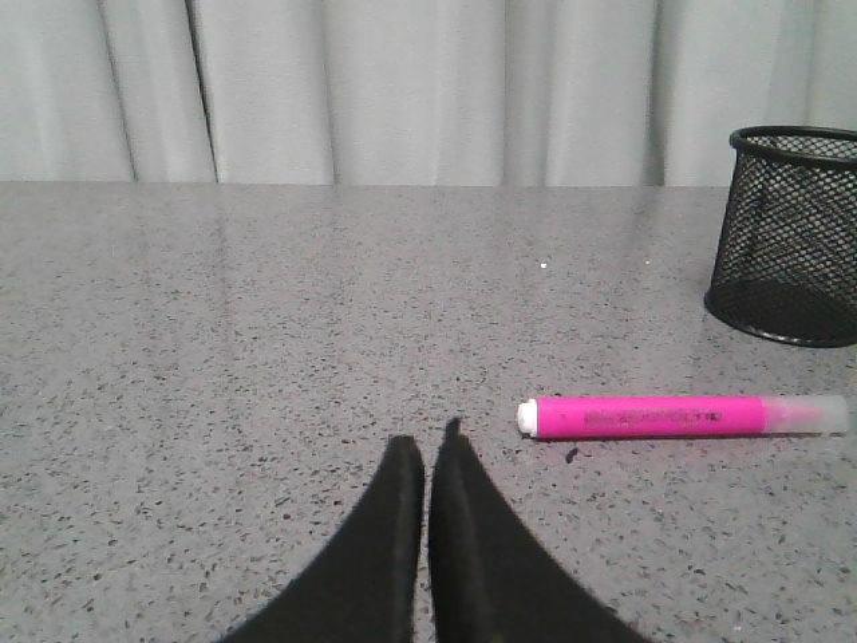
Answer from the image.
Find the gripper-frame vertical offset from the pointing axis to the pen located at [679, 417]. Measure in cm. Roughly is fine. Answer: It's 7 cm down.
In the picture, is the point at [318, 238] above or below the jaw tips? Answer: In the picture, the point at [318, 238] is above the jaw tips.
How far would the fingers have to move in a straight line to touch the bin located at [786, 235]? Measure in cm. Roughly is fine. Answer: Distance is 28 cm.
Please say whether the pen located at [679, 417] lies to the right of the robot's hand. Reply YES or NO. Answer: YES
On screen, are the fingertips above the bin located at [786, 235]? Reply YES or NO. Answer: NO.
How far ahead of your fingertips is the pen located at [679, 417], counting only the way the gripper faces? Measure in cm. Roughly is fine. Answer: About 13 cm, forward only.
